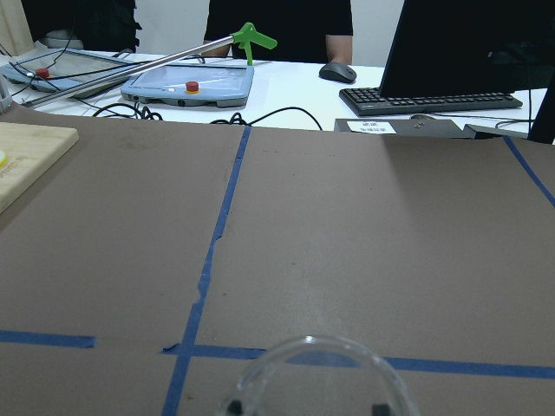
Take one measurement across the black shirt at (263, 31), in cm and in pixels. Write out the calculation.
Actual size ~ 50.0 cm
Endpoints: (205, 31), (352, 31)
Apparent size = 352 - 205 = 147 px
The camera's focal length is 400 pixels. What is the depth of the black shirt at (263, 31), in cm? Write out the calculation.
Depth = focal length * actual size / apparent size = 400 * 50.0 / 147 = 136.1 cm
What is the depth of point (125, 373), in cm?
29.1
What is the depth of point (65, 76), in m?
0.961
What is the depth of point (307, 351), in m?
0.305
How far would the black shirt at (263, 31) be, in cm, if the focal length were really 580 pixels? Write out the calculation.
Depth = focal length * actual size / apparent size = 580 * 50.0 / 147 = 197.3 cm
